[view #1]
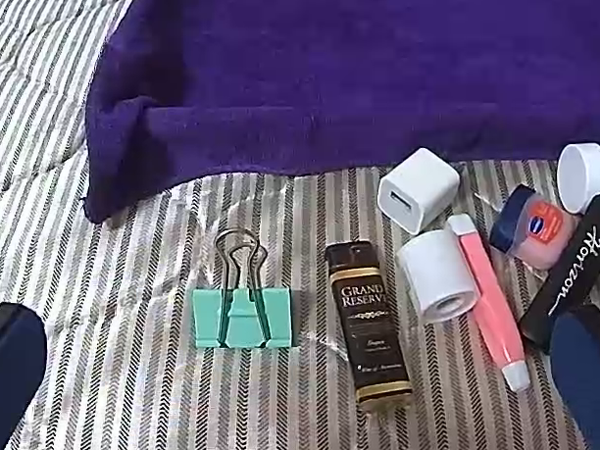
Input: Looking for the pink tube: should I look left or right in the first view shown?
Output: right
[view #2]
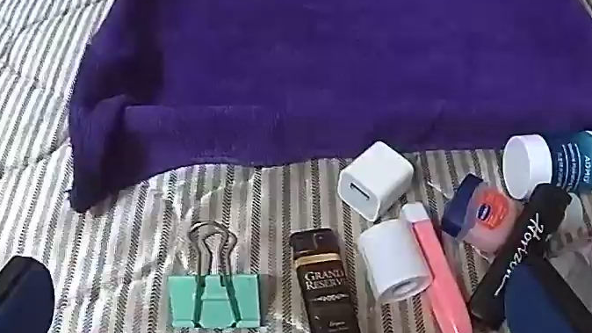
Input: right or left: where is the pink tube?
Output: right
